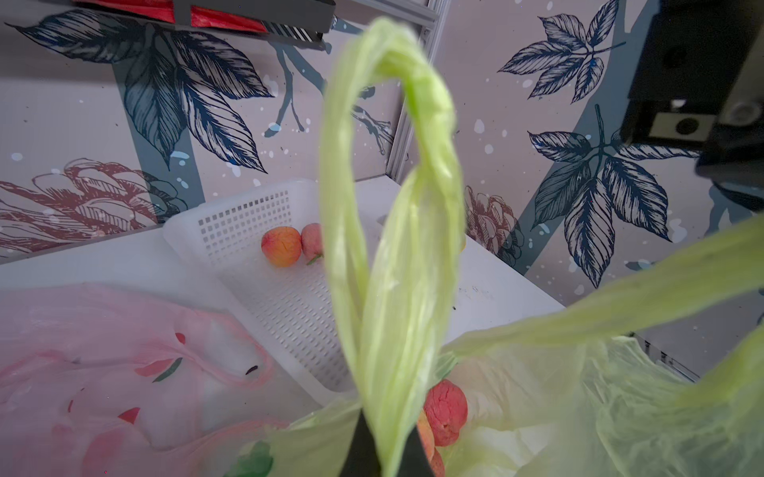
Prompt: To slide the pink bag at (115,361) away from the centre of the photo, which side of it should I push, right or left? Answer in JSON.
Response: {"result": "right"}

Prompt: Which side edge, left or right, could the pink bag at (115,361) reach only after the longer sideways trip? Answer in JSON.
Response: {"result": "right"}

